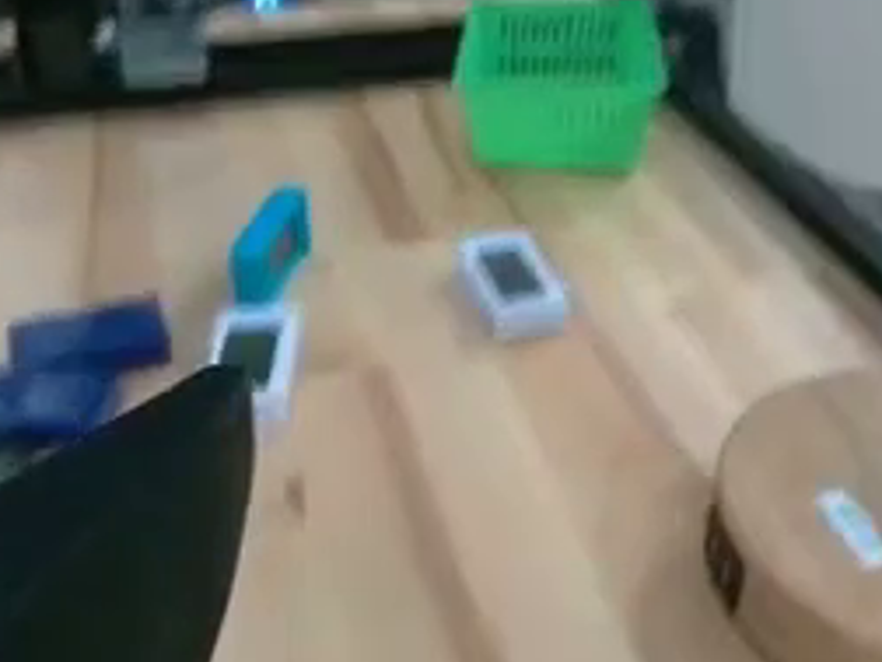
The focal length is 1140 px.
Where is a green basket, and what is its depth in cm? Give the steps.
Pixel: (565, 103)
Edges: (456, 85), (663, 85)
Size in pixels = 663 - 456 = 207 px
Real size ≈ 11.1 cm
Distance = focal length * real size / size in pixels = 1140 * 11.1 / 207 = 61.1 cm
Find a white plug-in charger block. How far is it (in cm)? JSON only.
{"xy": [519, 292], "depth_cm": 50.5}
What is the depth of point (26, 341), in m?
0.464
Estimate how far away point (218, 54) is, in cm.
74.4
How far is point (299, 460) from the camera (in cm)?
42.8
